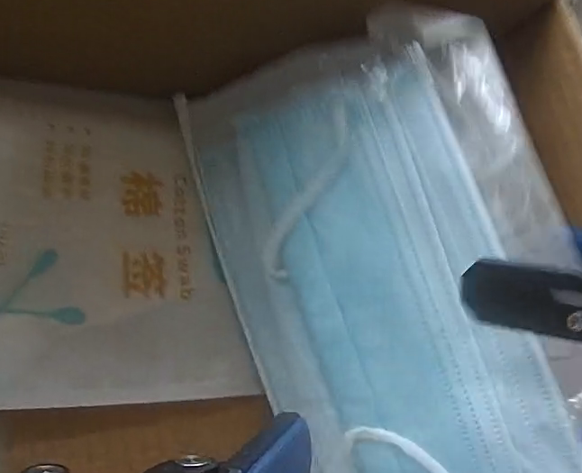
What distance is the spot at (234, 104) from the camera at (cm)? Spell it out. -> twenty-three centimetres
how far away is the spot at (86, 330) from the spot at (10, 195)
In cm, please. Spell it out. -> four centimetres
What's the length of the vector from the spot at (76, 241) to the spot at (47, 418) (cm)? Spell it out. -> five centimetres
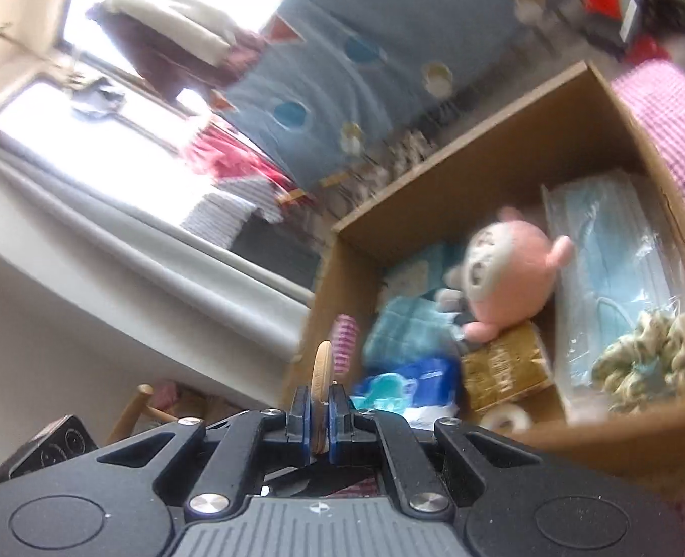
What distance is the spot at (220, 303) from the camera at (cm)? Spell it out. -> one hundred nineteen centimetres
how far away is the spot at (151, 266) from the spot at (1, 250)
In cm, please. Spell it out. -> fifty-seven centimetres
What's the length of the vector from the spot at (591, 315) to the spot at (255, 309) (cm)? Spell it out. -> one hundred fourteen centimetres
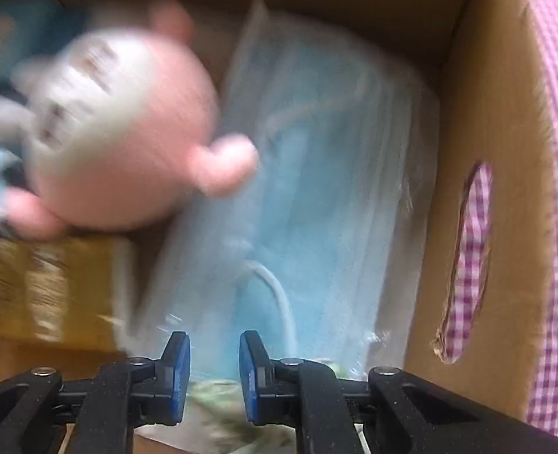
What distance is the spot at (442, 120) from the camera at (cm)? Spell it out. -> twenty-one centimetres
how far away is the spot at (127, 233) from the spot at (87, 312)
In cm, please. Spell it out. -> four centimetres
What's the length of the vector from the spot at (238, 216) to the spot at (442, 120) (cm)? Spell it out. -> twelve centimetres
